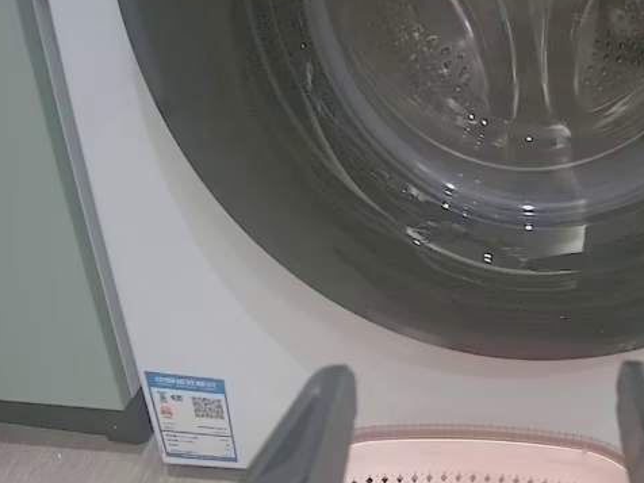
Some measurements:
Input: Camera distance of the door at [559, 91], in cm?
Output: Approximately 45.6 cm.
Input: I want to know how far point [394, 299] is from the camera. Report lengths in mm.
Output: 486 mm from the camera.
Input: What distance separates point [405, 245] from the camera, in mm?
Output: 471 mm from the camera.
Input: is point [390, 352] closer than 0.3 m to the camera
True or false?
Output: False.
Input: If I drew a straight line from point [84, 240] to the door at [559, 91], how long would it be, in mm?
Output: About 374 mm apart.
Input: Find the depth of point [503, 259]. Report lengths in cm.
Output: Approximately 45.9 cm.
